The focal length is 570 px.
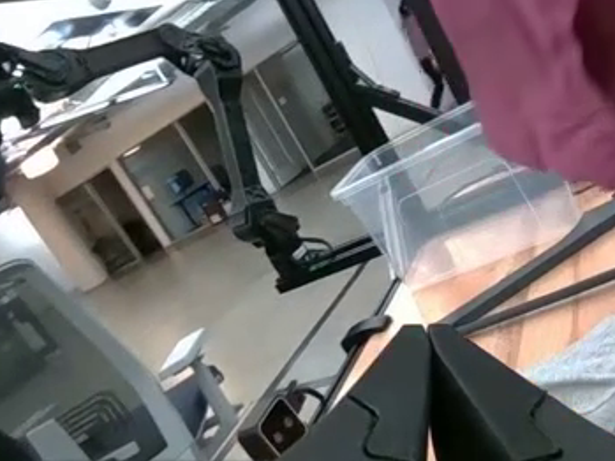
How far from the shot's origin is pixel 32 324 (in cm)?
153.5

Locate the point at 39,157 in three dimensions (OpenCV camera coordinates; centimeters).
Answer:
(-238.2, -65.1, 536.9)

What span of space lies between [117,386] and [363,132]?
1.105 meters

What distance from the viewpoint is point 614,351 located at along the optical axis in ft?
1.105

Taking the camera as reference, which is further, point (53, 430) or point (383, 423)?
point (53, 430)

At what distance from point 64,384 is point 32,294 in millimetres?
254

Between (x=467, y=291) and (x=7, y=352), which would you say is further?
(x=7, y=352)

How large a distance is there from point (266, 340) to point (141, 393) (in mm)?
2431

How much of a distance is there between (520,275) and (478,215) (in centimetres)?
9.7

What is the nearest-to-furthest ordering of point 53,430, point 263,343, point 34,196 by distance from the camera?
point 53,430 < point 263,343 < point 34,196

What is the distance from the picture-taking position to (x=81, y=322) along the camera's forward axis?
153.2 centimetres

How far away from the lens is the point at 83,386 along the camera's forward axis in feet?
5.127

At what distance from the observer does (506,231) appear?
0.610m

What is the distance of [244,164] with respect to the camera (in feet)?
3.084

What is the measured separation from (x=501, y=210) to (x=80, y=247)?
5.233 meters

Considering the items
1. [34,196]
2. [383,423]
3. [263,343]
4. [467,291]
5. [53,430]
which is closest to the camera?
[383,423]

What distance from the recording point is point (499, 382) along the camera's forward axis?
0.074m

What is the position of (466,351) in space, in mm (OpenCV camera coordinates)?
(25, 19, 86)

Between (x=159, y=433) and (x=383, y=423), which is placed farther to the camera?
(x=159, y=433)

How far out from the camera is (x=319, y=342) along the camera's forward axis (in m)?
3.595

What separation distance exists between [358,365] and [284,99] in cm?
489.3

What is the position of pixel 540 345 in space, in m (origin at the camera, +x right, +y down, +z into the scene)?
(0.185, 0.092, 0.430)

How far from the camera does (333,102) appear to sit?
820 mm
